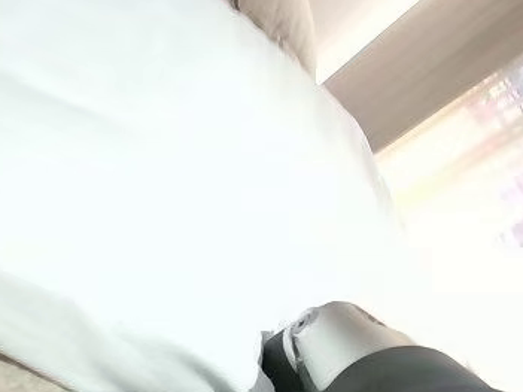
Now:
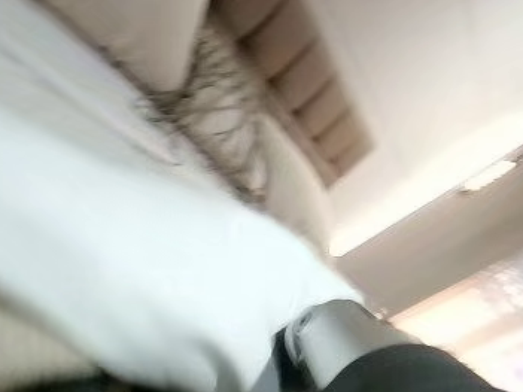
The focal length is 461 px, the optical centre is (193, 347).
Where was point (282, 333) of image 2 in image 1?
moved
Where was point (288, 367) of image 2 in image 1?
moved
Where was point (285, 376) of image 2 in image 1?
moved
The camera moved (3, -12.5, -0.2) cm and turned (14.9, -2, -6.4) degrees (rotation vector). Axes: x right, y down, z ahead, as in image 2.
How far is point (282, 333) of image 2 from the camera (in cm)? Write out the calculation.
Match in image 1: it moved, so can't triangulate
Depth by eye ≈ 11.8 cm
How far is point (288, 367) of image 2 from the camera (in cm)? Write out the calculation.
Match in image 1: it moved, so can't triangulate
Depth by eye ≈ 11.6 cm
